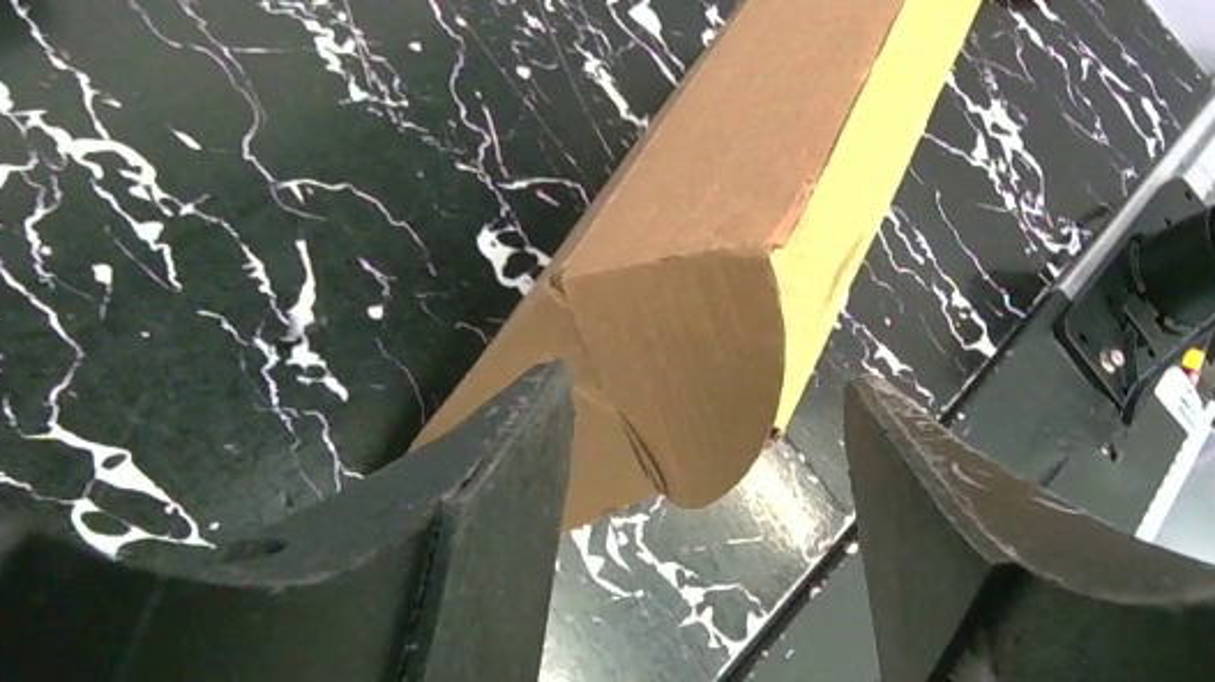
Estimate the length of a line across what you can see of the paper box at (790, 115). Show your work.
Actual span ≈ 6.3 cm
Edges: (706, 53), (893, 192)
Span in pixels = √((893 - 706)² + (192 - 53)²) = 233 px
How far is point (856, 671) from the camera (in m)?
0.379
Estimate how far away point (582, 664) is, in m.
0.334
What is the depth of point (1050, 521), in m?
0.085
